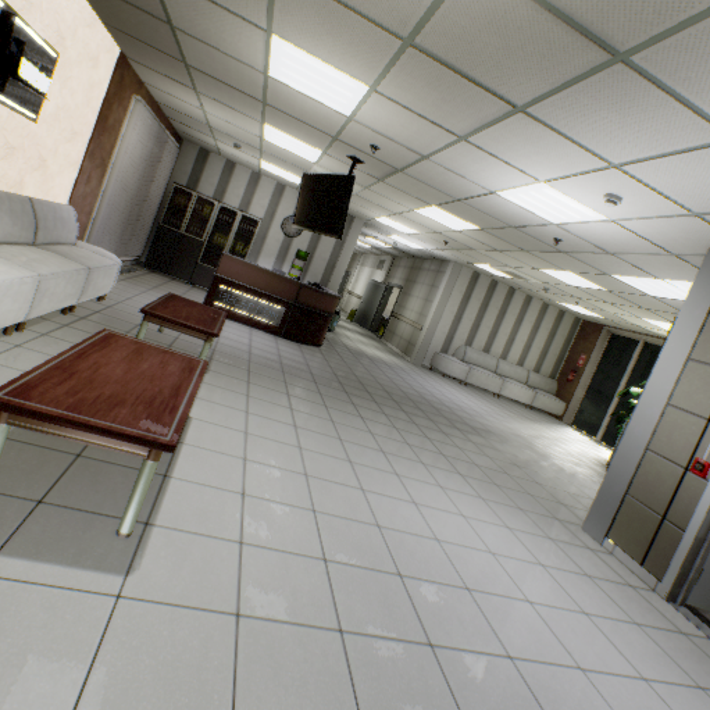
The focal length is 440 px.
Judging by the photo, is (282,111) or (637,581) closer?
(637,581)

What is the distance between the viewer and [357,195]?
9.02 m

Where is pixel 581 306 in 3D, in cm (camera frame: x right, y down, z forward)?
(610, -134, 1172)

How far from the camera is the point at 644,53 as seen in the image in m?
2.25

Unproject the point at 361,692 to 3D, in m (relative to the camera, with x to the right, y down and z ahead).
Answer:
(0.03, 1.39, 1.94)

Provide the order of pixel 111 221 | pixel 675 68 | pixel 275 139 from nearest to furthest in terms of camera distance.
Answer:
1. pixel 675 68
2. pixel 275 139
3. pixel 111 221

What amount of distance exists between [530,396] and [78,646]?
1348 centimetres

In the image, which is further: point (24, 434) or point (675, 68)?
point (24, 434)

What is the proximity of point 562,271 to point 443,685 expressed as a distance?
311 inches

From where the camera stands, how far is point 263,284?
864 cm

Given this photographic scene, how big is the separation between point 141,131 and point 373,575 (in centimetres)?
781

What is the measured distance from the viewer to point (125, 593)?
1958 millimetres

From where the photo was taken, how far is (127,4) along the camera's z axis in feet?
14.0

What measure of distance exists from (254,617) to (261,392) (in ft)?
10.7

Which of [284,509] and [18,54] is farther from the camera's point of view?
[18,54]

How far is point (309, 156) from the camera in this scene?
7.38 meters

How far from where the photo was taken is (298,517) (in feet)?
9.87

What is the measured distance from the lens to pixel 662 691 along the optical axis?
2.73 metres

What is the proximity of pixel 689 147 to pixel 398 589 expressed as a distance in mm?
3502

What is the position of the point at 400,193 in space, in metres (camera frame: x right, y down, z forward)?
(0.80, -2.78, 7.43)

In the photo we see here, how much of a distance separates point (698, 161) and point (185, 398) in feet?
12.7

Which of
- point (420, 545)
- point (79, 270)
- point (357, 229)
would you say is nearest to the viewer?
point (420, 545)

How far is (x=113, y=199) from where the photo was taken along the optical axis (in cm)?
741
